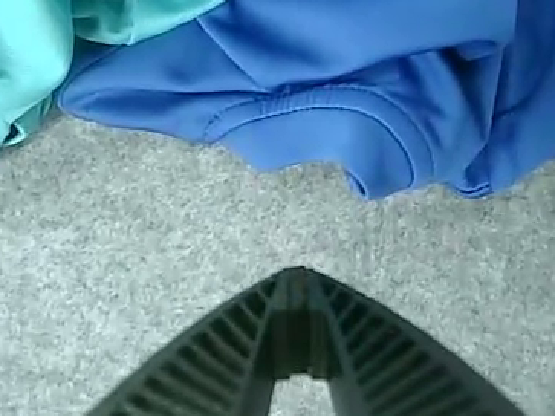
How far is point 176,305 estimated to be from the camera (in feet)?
0.897

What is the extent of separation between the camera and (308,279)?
0.129m

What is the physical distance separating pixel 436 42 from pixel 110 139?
137 millimetres

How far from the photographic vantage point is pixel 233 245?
0.264 meters

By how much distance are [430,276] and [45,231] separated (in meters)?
0.151

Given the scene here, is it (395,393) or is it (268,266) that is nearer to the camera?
(395,393)

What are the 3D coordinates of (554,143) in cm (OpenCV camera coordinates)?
(8.5, -2.0, 20.5)

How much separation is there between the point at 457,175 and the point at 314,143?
0.050 metres

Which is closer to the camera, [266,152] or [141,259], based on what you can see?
[266,152]

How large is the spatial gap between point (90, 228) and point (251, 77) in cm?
9.4

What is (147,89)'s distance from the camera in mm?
248

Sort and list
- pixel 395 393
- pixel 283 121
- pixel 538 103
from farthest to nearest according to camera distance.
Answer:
pixel 283 121
pixel 538 103
pixel 395 393

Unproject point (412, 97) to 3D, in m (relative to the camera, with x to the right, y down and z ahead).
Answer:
(0.039, -0.033, 0.199)

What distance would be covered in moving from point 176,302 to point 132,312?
0.063 feet

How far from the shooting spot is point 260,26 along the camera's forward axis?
0.233m

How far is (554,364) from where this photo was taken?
0.237m

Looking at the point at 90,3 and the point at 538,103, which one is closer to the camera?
the point at 538,103

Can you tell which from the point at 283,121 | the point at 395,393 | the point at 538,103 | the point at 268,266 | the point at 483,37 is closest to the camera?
the point at 395,393

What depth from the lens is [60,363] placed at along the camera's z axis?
0.952 feet

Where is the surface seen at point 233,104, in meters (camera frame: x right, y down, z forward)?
(-0.016, -0.036, 0.243)

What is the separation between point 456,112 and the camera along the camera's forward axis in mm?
197

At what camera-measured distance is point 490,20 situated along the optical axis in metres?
0.185

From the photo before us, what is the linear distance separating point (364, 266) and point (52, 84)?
12.4 centimetres
